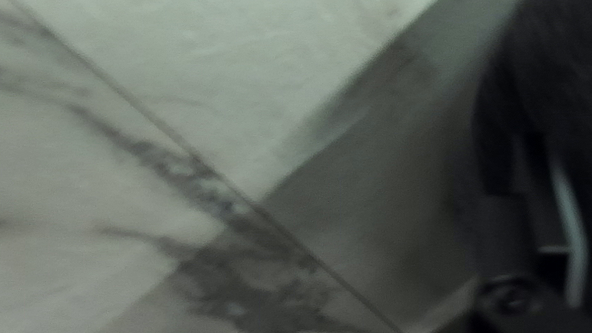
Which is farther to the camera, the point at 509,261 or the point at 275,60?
the point at 275,60

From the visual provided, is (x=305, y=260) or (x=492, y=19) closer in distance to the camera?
(x=492, y=19)

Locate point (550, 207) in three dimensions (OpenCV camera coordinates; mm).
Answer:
(40, 6, 115)

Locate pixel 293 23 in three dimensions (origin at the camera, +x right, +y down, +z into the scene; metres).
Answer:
(0.000, -0.031, 0.168)

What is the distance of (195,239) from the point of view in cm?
19.4

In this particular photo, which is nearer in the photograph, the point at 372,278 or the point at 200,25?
the point at 200,25

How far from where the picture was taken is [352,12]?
0.172 meters

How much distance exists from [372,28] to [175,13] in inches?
1.84

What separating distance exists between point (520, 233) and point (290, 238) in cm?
9.9

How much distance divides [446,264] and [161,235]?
0.101 m

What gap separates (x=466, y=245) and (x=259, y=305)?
0.072 meters

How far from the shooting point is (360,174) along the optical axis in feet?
0.672

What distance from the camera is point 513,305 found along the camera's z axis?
0.102 m

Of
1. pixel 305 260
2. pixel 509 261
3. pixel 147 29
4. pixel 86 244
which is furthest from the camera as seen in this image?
pixel 305 260

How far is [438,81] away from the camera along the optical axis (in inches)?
7.72

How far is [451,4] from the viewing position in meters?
0.182

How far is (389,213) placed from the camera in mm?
220

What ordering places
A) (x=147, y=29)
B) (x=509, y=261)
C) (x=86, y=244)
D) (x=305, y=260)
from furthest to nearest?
1. (x=305, y=260)
2. (x=86, y=244)
3. (x=147, y=29)
4. (x=509, y=261)

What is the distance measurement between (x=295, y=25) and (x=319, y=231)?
65 millimetres

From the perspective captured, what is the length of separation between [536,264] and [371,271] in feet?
0.411

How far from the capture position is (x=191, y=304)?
207 millimetres

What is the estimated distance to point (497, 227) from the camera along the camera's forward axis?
0.124m

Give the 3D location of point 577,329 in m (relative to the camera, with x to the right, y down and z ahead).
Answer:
(0.037, 0.022, 0.096)
